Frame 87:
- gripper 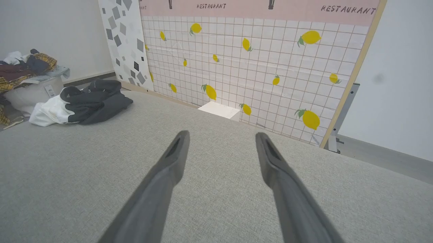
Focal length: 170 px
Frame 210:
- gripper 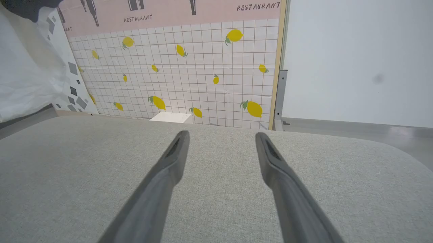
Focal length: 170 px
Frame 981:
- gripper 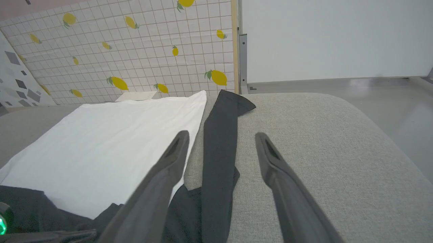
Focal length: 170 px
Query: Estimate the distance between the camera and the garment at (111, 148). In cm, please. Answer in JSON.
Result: {"estimate_cm": 29.2}
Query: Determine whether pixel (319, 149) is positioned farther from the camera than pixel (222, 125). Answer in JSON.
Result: {"estimate": false}
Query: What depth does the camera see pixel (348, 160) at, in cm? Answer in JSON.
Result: {"estimate_cm": 24.2}
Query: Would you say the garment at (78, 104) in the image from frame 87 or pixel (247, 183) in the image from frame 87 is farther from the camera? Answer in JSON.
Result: {"estimate": "garment at (78, 104) in the image from frame 87"}
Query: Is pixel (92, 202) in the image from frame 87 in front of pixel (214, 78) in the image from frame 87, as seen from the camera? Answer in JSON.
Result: {"estimate": true}
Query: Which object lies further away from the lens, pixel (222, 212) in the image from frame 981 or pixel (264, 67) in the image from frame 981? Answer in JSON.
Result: {"estimate": "pixel (264, 67) in the image from frame 981"}
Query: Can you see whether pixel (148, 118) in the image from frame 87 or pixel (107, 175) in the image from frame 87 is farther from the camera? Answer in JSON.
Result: {"estimate": "pixel (148, 118) in the image from frame 87"}
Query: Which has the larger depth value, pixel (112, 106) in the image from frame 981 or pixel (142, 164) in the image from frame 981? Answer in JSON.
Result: {"estimate": "pixel (112, 106) in the image from frame 981"}
